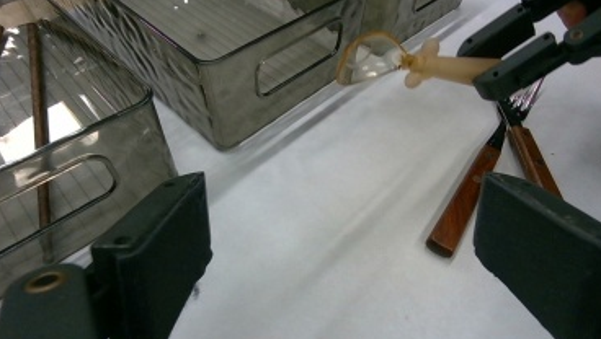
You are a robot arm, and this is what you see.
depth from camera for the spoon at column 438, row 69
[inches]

Roughly 7.2 in from the viewpoint.

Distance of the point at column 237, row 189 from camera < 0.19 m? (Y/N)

N

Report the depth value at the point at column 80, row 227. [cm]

19.3 cm from the camera.

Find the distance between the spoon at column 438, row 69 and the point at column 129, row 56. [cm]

About 22.7 cm.

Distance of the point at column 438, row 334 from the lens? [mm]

Approximately 181 mm.

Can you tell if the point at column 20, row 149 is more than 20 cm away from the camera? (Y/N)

Y

